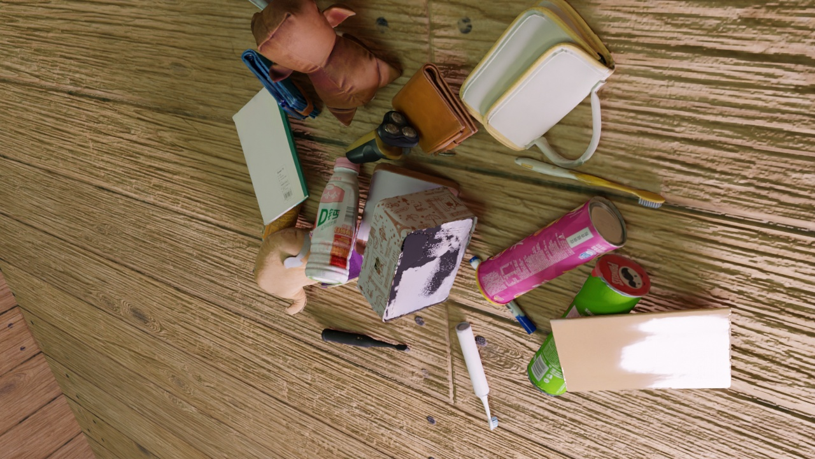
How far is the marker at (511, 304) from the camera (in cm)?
89.4
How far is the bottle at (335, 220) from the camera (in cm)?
91.6
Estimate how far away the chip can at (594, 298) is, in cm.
80.5
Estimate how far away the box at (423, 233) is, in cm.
87.2
